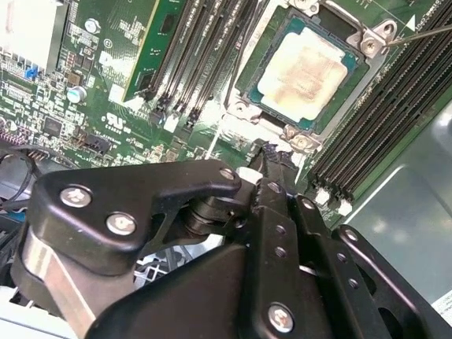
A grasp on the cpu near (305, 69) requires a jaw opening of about 4.4 centimeters.
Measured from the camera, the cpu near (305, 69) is 18.2 centimeters away.
